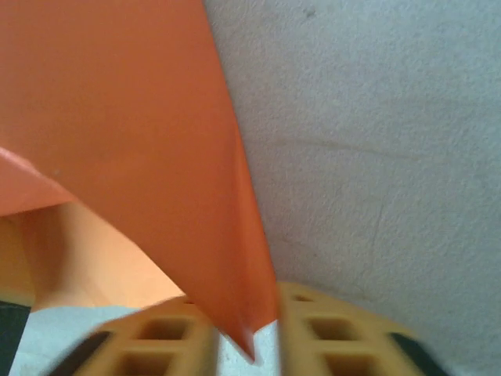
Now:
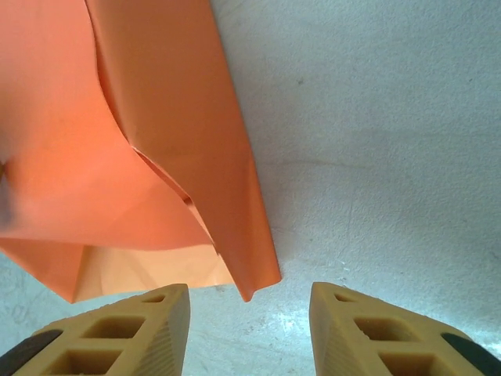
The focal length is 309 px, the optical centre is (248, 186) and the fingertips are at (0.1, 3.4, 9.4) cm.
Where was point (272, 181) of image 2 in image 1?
[259, 168]
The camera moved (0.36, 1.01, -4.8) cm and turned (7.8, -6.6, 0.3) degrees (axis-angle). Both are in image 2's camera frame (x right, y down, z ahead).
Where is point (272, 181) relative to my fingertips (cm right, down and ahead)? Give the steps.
In image 1: (259, 168)
Lens distortion: small
Corrected for the turn = (259, 168) rotated by (-7.8, 6.6, -0.3) degrees = (295, 210)
Shift in y = 210 - 181 = 29 px
Pixels from centre = 210 - 186 = 24 px
Depth = (focal length * move down - pixels from centre * move ahead) / shift = (309 * 1.01 - 24 * (-4.8)) / 29 = (312.09 - (-115.2)) / 29 = 427.29 / 29 = 14.7 cm
Right of the camera = (x - centre x) * depth / focal length = (272 - 248) * 14.7 / 309 = 1.1 cm
Down from the camera = (y - centre y) * depth / focal length = (181 - 186) * 14.7 / 309 = -0.2 cm
Offset = (right, down, depth) - fingertips = (1.1, -0.2, 14.7) - (0.1, 3.4, 9.4) = (1.0, -3.6, 5.3) cm
Between the fingers? no
